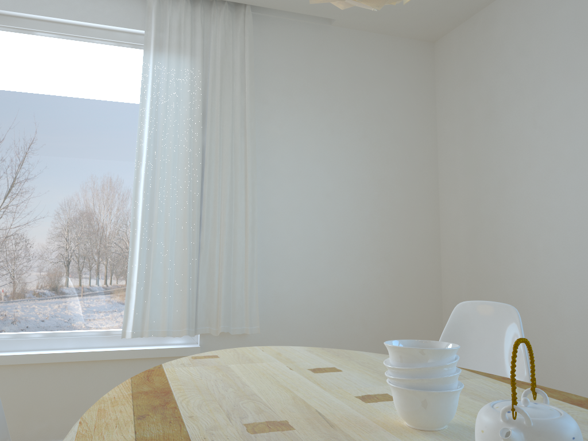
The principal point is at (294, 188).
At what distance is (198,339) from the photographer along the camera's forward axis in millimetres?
3054

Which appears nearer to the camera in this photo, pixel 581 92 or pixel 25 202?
pixel 581 92

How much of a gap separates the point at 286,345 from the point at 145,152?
1.48 metres

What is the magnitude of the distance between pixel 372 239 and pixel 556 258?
1.17m

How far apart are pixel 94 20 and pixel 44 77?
452mm

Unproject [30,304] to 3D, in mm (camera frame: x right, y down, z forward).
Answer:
(-1482, 654, 2860)

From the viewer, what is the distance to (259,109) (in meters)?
3.35

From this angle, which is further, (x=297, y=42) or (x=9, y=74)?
(x=297, y=42)

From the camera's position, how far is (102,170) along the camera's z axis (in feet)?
10.1

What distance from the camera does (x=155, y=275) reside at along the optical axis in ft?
9.51

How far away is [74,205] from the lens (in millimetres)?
3000

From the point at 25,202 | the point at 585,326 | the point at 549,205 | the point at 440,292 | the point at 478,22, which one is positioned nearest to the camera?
the point at 585,326

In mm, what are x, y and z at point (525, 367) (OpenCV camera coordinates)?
(813, 631, 1787)

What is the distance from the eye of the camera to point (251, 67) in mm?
3299

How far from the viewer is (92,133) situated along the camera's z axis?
121 inches

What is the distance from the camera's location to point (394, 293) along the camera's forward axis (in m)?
3.49

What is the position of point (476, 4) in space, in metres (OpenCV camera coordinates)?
(1.18, -1.19, 3.29)

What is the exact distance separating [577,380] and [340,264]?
57.9 inches

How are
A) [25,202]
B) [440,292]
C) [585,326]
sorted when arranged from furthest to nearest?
[440,292] → [25,202] → [585,326]

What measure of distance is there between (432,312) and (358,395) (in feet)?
8.16

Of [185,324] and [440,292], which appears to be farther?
[440,292]

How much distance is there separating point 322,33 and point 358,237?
1.45 m

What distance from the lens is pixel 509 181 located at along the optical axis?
3.03 m
